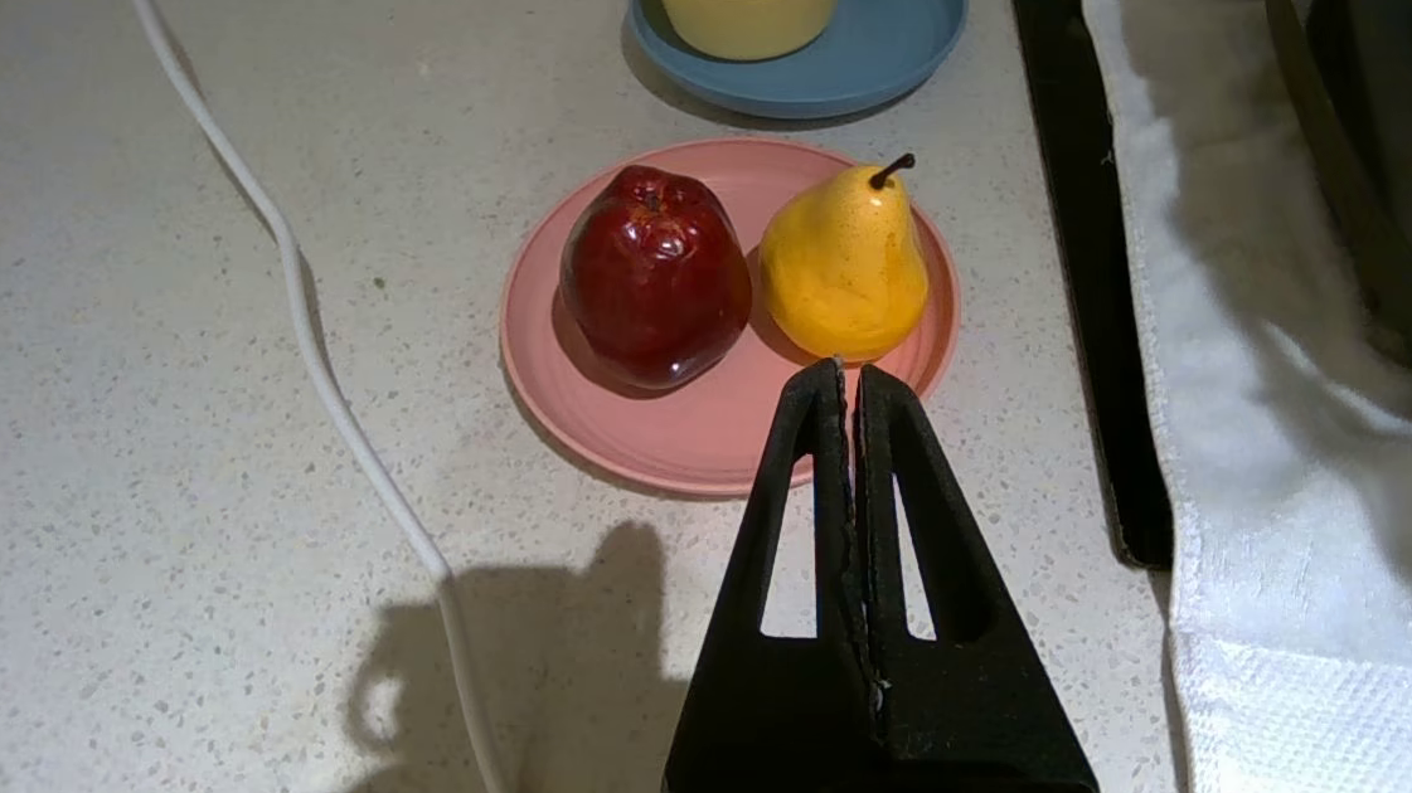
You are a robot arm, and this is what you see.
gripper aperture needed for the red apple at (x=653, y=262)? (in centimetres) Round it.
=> 7 cm
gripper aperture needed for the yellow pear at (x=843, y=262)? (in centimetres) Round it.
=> 6 cm
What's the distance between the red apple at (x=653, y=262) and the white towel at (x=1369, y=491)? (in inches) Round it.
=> 11 in
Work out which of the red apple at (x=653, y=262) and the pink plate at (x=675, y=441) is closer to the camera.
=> the red apple
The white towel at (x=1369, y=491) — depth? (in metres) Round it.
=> 0.32 m
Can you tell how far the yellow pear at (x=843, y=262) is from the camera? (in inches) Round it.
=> 12 in
